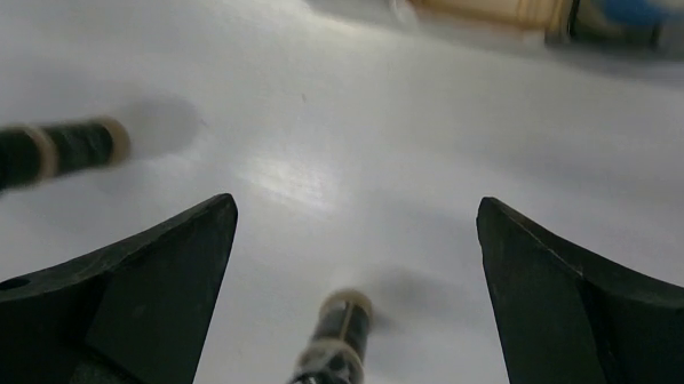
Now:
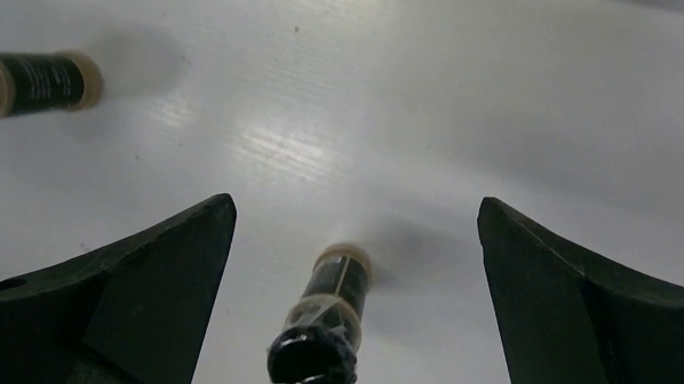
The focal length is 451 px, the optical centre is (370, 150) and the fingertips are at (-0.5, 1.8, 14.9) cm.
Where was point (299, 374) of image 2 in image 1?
out of view
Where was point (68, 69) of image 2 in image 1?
[100, 134]
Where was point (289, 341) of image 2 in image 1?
out of view
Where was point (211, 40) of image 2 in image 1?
[227, 106]
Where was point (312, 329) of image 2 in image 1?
[321, 374]
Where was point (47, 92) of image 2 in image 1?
[85, 156]
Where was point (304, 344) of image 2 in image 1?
out of view
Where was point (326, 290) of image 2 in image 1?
[332, 335]
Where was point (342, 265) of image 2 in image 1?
[346, 312]
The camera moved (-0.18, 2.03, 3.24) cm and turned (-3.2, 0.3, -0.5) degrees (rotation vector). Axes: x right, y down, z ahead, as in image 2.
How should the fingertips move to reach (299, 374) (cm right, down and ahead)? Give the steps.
Same point in image 1: out of view, so can't triangulate
Depth: about 20.3 cm
Right of the camera = (x - centre x) * depth / focal length = (299 - 370) * 20.3 / 451 = -3.2 cm
Down from the camera = (y - centre y) * depth / focal length = (374 - 150) * 20.3 / 451 = 10.1 cm
From the fingertips = (right, down, depth) - fingertips = (-3.2, 10.1, 20.3) - (-0.5, 1.8, 14.9) = (-2.7, 8.3, 5.4) cm
Is that point where the fingertips would close? no
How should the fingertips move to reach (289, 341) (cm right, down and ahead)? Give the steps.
Same point in image 1: out of view, so can't triangulate
Depth: about 20.2 cm
Right of the camera = (x - centre x) * depth / focal length = (289 - 370) * 20.2 / 451 = -3.6 cm
Down from the camera = (y - centre y) * depth / focal length = (341 - 150) * 20.2 / 451 = 8.6 cm
From the fingertips = (right, down, depth) - fingertips = (-3.6, 8.6, 20.2) - (-0.5, 1.8, 14.9) = (-3.1, 6.8, 5.3) cm
Is that point where the fingertips would close? no
